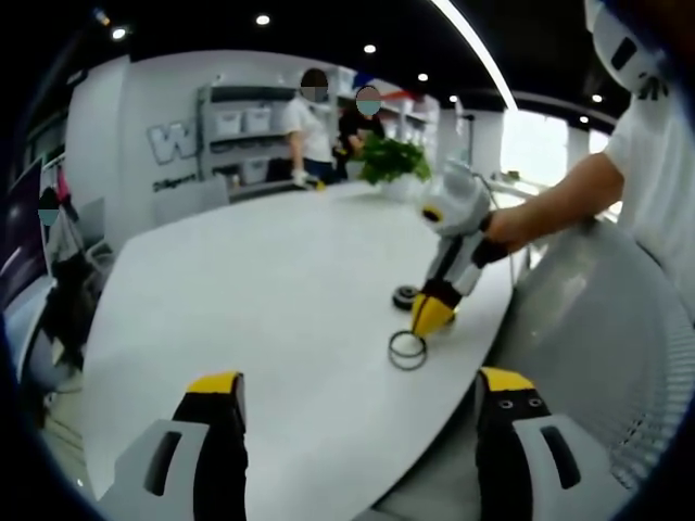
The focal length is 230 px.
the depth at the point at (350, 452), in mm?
That's 145 mm.

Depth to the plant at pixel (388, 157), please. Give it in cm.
Looks like 87.1 cm.

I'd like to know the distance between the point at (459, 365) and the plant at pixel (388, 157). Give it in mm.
I'd say 855 mm.

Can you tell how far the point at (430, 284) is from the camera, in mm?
I'd estimate 269 mm.

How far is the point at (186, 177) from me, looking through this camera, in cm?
187.6 cm from the camera.

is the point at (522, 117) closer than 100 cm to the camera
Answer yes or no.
no

